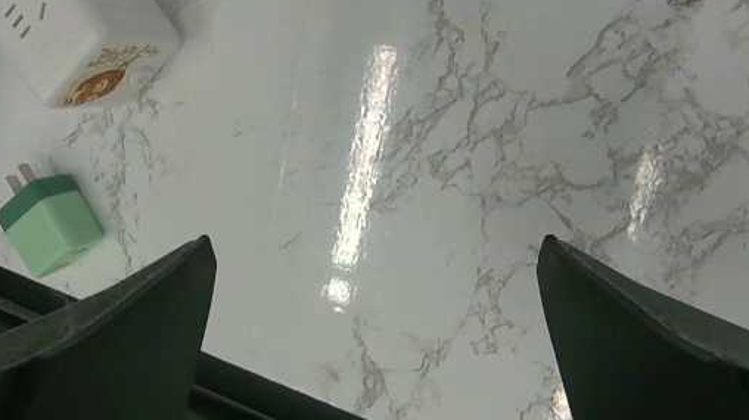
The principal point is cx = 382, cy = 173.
what's the x/y/z offset of the plug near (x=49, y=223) from the fingertips in inches? camera axes: x right, y up, z forward
Answer: (-7.0, -0.2, 6.4)
